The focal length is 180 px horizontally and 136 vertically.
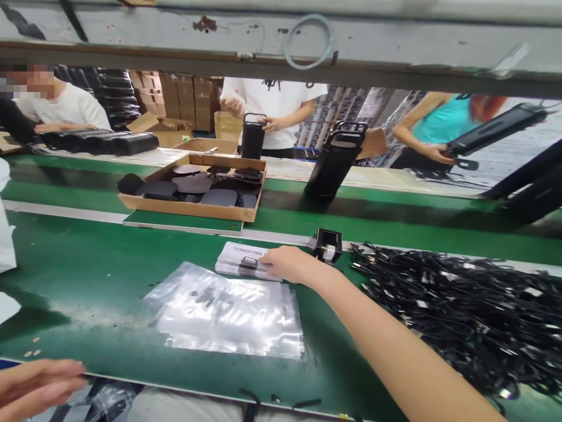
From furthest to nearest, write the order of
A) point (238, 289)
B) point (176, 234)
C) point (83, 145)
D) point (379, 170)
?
point (379, 170), point (83, 145), point (176, 234), point (238, 289)

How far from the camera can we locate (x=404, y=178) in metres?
1.01

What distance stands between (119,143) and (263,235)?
888 mm

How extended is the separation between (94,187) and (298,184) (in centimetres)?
122.6

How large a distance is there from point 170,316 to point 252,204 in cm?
34.7

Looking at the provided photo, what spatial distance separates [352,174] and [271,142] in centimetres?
46.3

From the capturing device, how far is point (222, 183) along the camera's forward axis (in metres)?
0.51

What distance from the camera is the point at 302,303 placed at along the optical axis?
12.89 inches

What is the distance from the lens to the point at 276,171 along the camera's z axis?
832mm

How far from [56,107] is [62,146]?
0.51m

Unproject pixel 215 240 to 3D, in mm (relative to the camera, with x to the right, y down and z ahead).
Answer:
(-158, 91, 415)

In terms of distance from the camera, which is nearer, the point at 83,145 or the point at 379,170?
the point at 83,145

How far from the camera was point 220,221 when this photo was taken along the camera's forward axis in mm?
427

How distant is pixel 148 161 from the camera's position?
767 mm

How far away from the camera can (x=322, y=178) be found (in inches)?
24.85

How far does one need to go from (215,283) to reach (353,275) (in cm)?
27.6

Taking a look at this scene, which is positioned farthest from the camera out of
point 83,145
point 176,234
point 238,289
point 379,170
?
point 379,170

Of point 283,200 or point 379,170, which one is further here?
point 379,170

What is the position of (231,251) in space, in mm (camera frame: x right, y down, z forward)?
(-103, 112, 366)

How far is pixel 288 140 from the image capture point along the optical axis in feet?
3.27

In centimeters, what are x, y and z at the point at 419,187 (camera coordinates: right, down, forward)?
(59.2, -13.4, 91.7)

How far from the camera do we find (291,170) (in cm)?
87.6
